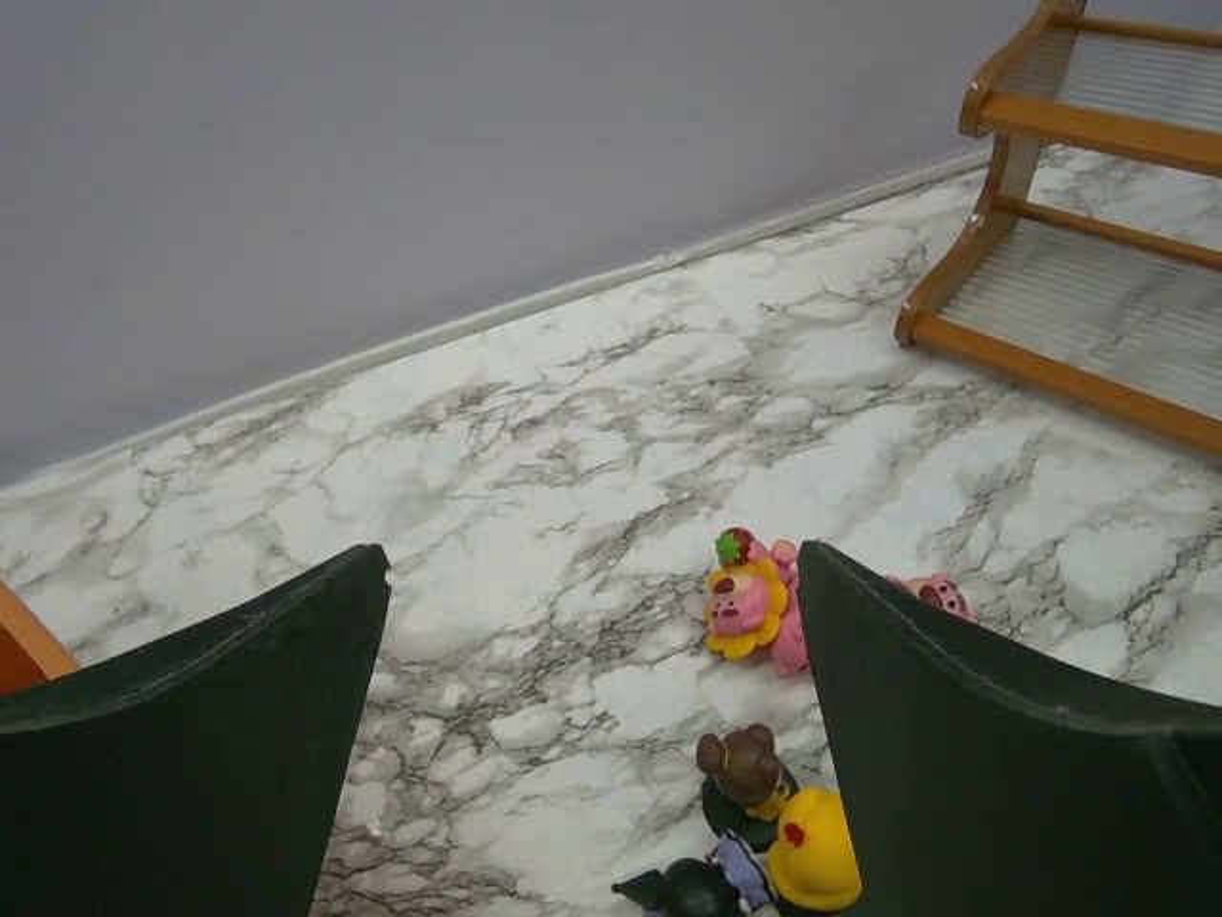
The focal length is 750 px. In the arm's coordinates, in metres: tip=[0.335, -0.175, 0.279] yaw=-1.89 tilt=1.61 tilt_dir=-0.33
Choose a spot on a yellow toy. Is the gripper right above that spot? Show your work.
Yellow toy: at (812, 864)
Spot straight below the gripper: (674, 871)
Error right in the picture: about 0.056 m
Error up in the picture: about -0.007 m
Picture right, in the arm's axes = (cos(yaw), sin(yaw)) = (cos(-1.89), sin(-1.89)) = (-0.314, -0.949)
Picture up, in the arm's axes = (-sin(yaw), cos(yaw)) = (0.949, -0.314)
Move = error right * picture right + error up * picture up = 0.056 * (-0.314, -0.949) + (-0.007) * (0.949, -0.314) = (-0.024, -0.051) m
Goal = tip + move = (0.335, -0.175) + (-0.024, -0.051) = (0.311, -0.226) m
Distance to move = sqrt((-0.024)^2 + (-0.051)^2) = 0.056 m
Lined up (within 0.02 m)? 0.056 >= 0.02, so no
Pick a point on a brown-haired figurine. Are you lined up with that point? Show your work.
Brown-haired figurine: at (749, 788)
Spot straight below the gripper: (674, 871)
Error right in the picture: about 0.035 m
Error up in the picture: about 0.026 m
Picture right, in the arm's axes = (cos(yaw), sin(yaw)) = (cos(-1.89), sin(-1.89)) = (-0.314, -0.949)
Picture up, in the arm's axes = (-sin(yaw), cos(yaw)) = (0.949, -0.314)
Move = error right * picture right + error up * picture up = 0.035 * (-0.314, -0.949) + 0.026 * (0.949, -0.314) = (0.014, -0.041) m
Goal = tip + move = (0.335, -0.175) + (0.014, -0.041) = (0.349, -0.216) m
Distance to move = sqrt(0.014^2 + (-0.041)^2) = 0.043 m
Lined up (within 0.02 m)? 0.043 >= 0.02, so no
